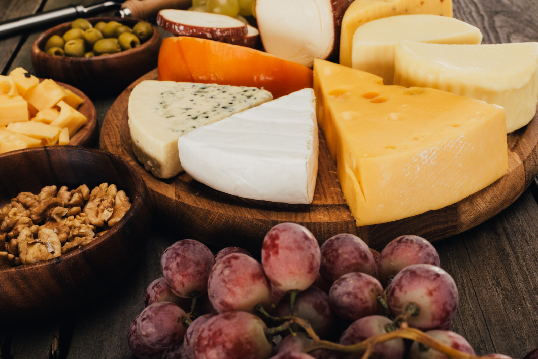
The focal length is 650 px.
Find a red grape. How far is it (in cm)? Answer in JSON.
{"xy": [290, 257], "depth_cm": 25.0}
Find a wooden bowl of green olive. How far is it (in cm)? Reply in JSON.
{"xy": [97, 53], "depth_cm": 50.9}
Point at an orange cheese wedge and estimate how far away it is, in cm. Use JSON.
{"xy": [229, 66], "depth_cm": 44.3}
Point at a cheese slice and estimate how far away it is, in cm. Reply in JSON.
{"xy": [405, 143], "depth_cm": 33.9}
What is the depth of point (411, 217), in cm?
34.2
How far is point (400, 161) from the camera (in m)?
0.33
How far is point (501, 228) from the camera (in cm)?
35.2
